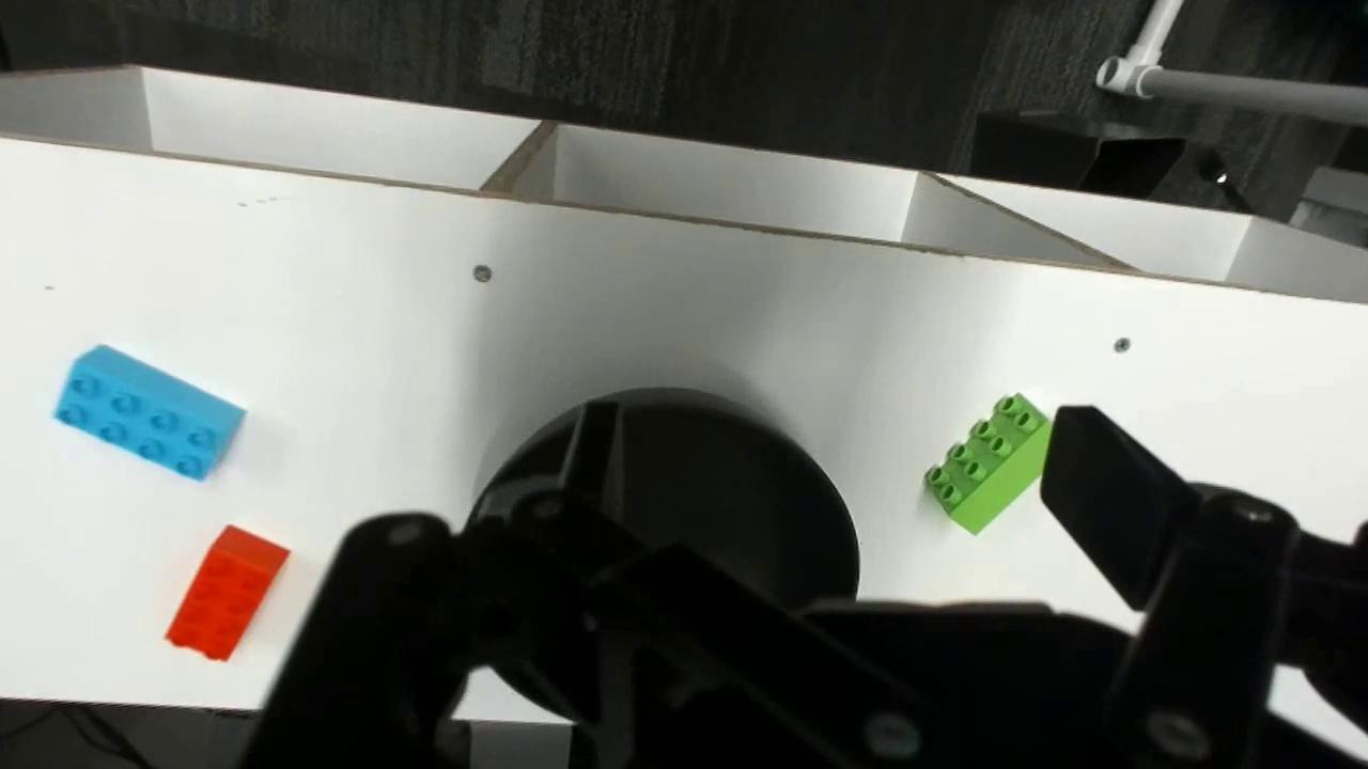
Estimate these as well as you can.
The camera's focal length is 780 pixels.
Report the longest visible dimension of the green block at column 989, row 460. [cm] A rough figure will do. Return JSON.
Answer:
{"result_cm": 7}
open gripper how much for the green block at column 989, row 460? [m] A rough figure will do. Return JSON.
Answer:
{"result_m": 0.04}
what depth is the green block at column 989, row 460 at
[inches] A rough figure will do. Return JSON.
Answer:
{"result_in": 17}
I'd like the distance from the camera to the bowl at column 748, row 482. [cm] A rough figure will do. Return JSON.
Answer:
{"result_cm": 35}
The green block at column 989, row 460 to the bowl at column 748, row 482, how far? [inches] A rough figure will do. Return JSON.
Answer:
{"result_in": 6}
